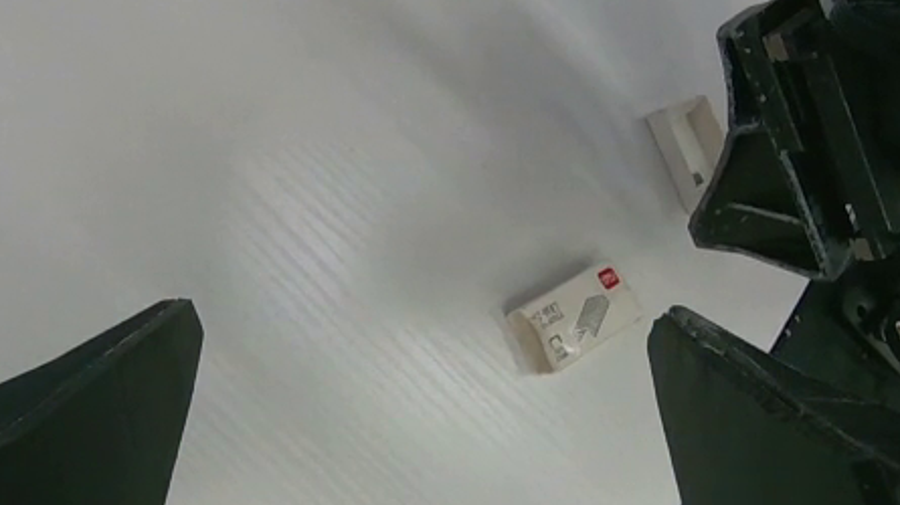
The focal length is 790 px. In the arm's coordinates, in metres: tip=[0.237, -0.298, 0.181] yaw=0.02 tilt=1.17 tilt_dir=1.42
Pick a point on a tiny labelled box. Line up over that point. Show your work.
Tiny labelled box: at (559, 326)
Going straight down, the gripper lands at: (264, 382)
Offset right in the picture ≈ 0.120 m
Offset up in the picture ≈ 0.026 m
Picture right, in the arm's axes = (cos(yaw), sin(yaw)) = (cos(0.02), sin(0.02)) = (1.000, 0.020)
Picture up, in the arm's axes = (-sin(yaw), cos(yaw)) = (-0.020, 1.000)
Move = offset right × picture right + offset up × picture up = 0.120 × (1.000, 0.020) + 0.026 × (-0.020, 1.000) = (0.119, 0.028) m
Target = tip + move = (0.237, -0.298) + (0.119, 0.028) = (0.356, -0.270) m
Distance to move = √(0.119² + 0.028²) = 0.122 m
Lined up before the move (within 0.02 m)? 0.122 ≥ 0.02, so no
